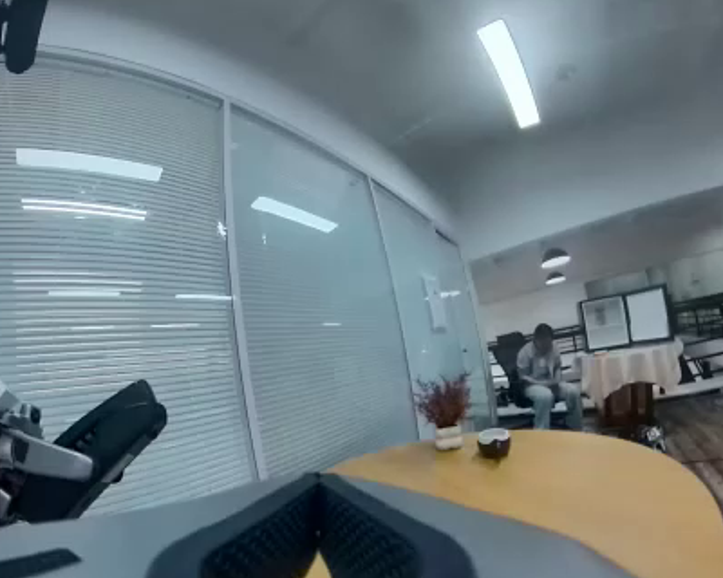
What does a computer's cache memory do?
Cache memory keeps frequently used data close to the processor so it can be reached faster.
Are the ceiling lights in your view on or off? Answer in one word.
On
Can you tell how far point (393,103) is from the camera? (Unit: m) A rough figure will do. Tell me briefly.
2.2 m or so.
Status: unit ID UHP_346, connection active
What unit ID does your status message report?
The status message reports the unit ID UHP_346.
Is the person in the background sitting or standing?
The person in the background is sitting.
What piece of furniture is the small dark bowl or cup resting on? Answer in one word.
Table
